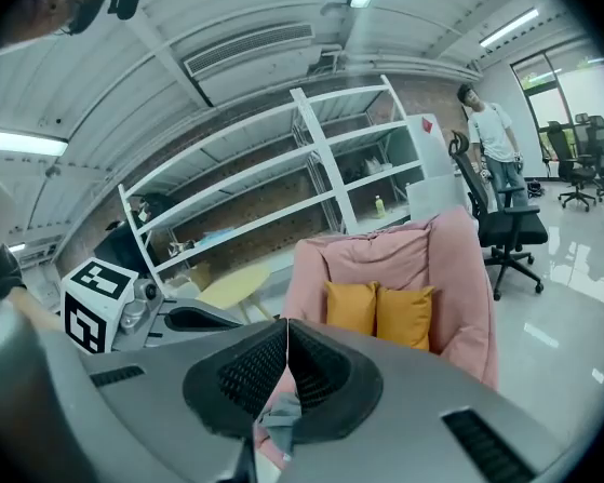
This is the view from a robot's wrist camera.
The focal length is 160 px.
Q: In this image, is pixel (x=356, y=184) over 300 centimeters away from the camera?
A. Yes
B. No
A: B
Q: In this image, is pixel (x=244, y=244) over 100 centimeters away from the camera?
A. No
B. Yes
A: B
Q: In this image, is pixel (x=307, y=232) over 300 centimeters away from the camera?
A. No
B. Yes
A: A
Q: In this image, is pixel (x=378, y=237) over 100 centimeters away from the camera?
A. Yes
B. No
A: B
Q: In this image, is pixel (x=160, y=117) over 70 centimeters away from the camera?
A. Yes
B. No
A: A
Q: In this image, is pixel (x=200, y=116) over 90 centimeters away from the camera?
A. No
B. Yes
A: B
